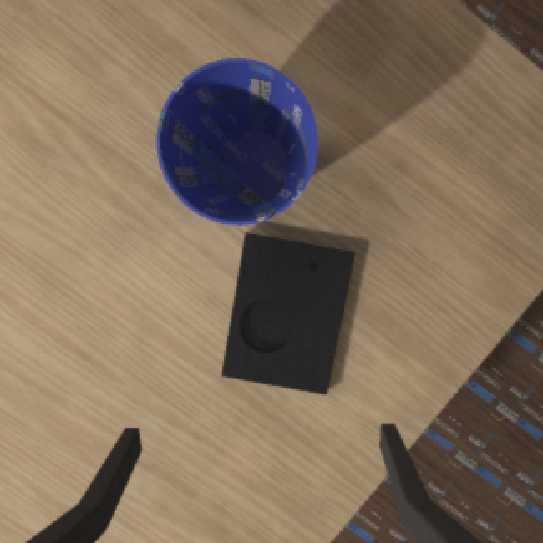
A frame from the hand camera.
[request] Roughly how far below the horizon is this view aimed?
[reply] 85°
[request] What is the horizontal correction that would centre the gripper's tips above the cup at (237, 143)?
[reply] 12.1 centimetres
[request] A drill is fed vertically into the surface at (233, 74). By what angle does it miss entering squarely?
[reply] 86°
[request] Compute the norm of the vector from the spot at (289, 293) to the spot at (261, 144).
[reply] 12.6 centimetres
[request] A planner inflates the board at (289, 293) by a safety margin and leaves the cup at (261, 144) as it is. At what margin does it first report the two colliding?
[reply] 1.9 centimetres
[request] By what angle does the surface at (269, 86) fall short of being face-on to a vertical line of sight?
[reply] 84°
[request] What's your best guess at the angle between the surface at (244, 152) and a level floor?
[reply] 0°
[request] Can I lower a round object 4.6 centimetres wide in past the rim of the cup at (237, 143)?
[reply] Yes
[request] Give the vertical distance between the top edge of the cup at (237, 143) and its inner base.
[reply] 10.1 centimetres
